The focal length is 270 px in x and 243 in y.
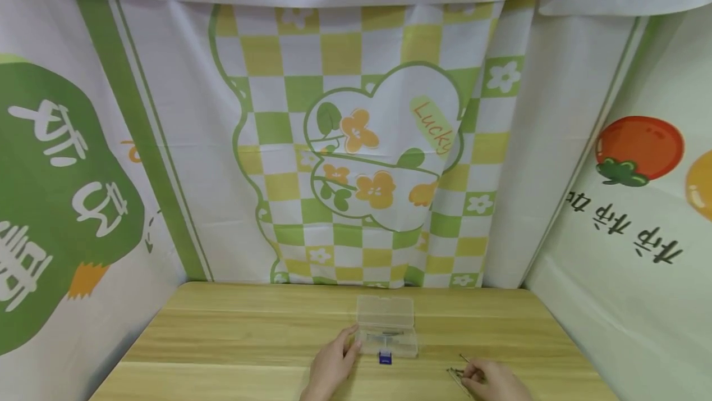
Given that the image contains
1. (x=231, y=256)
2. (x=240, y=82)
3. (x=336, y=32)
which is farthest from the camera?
(x=231, y=256)

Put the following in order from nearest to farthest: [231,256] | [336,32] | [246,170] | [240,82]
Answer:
[336,32], [240,82], [246,170], [231,256]

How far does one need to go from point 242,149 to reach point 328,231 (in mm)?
286

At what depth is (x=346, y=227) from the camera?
2.143ft

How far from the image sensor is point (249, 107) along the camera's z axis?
53.2 cm

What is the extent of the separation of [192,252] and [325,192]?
1.417 ft

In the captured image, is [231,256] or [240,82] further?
[231,256]

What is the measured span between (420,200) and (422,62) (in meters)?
0.288

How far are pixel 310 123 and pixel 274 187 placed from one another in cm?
17.8

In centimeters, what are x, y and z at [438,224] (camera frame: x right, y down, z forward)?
(20.5, 6.7, 67.2)

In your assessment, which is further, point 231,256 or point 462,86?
point 231,256

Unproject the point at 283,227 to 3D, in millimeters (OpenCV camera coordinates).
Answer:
(-178, 75, 662)

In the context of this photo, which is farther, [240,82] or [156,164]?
[156,164]

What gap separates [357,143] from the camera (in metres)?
0.535

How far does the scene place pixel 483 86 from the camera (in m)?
0.495

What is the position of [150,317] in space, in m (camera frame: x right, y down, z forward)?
(-0.503, 0.317, 0.654)

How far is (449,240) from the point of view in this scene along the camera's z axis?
68.7 centimetres

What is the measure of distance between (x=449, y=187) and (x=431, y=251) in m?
0.216

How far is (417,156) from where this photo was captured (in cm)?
52.4

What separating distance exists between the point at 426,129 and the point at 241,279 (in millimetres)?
673

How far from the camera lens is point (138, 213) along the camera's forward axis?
0.649m

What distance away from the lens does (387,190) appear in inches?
22.35

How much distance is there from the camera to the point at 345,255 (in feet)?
2.243
